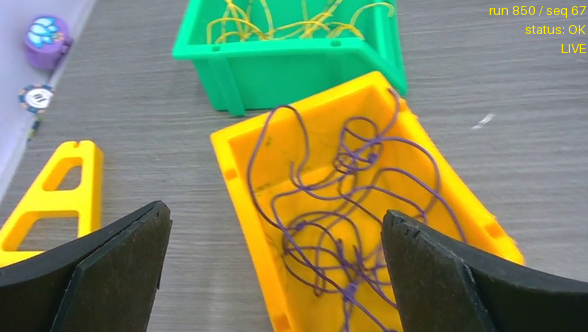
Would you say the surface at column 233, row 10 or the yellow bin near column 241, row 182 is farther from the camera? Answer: surface at column 233, row 10
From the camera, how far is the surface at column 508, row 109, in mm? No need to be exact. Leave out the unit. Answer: 306
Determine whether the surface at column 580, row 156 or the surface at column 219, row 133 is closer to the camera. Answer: surface at column 219, row 133
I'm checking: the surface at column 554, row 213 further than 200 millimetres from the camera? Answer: Yes.
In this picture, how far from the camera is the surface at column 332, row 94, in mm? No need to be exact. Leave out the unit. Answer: 233
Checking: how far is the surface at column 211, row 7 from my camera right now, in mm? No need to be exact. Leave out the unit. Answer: 314
